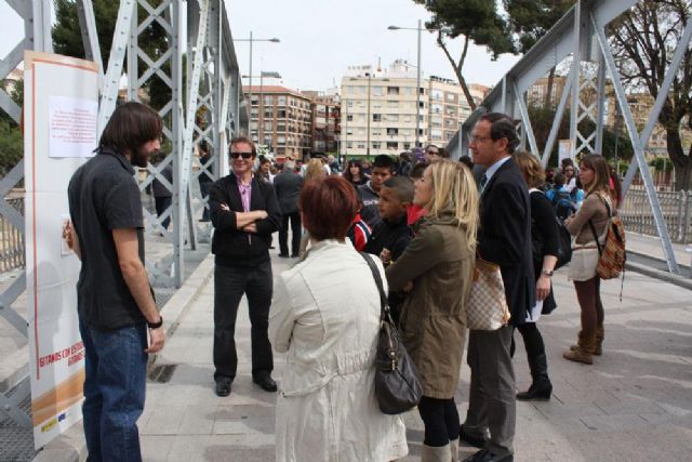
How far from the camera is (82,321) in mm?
2982

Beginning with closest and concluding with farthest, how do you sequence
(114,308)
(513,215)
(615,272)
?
(114,308) < (513,215) < (615,272)

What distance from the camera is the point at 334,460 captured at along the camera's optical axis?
2373mm

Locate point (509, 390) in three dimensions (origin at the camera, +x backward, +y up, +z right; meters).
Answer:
(-3.51, -0.87, 0.90)

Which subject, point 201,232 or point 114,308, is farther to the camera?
point 201,232

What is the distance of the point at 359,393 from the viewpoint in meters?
2.41

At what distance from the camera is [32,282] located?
3453 millimetres

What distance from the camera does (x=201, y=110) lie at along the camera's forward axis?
1644 cm

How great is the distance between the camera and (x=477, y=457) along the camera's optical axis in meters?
3.57

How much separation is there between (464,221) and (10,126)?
19.7m

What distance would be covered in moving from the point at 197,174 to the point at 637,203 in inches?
440

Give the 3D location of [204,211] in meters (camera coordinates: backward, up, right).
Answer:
(-14.51, 0.44, -3.21)

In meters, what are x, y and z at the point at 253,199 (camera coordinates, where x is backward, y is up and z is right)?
(-4.80, 0.24, -0.70)

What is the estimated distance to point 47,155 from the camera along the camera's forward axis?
3494 mm

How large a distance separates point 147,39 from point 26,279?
2004 centimetres

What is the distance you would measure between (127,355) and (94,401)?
41 cm

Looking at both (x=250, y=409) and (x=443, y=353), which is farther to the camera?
(x=250, y=409)

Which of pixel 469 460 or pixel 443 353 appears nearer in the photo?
pixel 443 353

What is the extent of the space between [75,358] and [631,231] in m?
15.7

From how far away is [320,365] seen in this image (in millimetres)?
2357

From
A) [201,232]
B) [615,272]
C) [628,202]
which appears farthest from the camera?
[628,202]

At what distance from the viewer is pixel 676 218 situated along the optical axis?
569 inches

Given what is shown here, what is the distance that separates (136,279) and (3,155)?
17.2 metres
